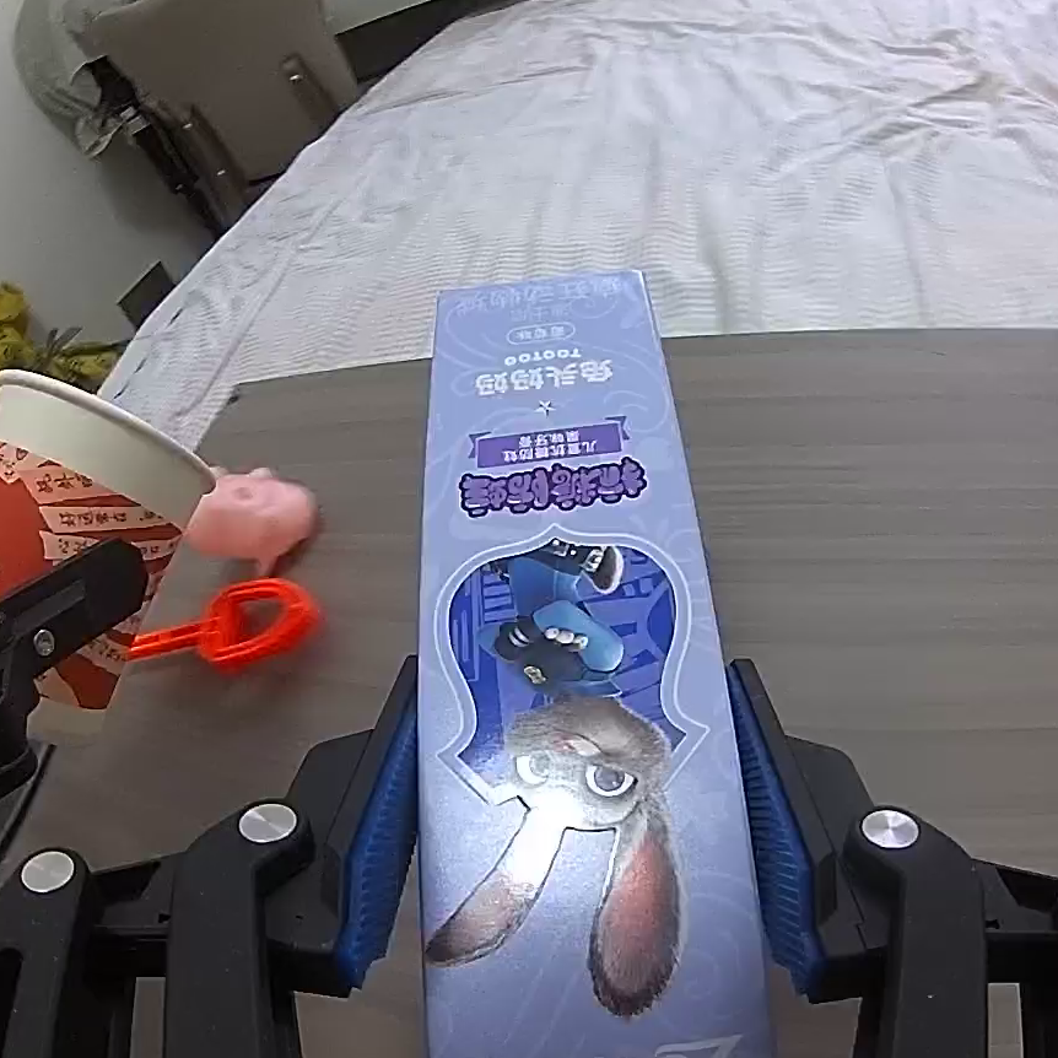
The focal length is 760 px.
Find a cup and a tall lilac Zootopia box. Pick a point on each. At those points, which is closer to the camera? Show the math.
Cup: pixel (65, 473), depth ≈ 14.4 cm
Tall lilac Zootopia box: pixel (589, 888), depth ≈ 8.6 cm
Comparison: 8.6 < 14.4
Closer to the camera: tall lilac Zootopia box
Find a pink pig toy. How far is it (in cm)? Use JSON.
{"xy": [255, 517], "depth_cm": 25.3}
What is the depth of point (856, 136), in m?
0.537
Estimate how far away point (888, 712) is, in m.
0.173
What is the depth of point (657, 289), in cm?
46.9
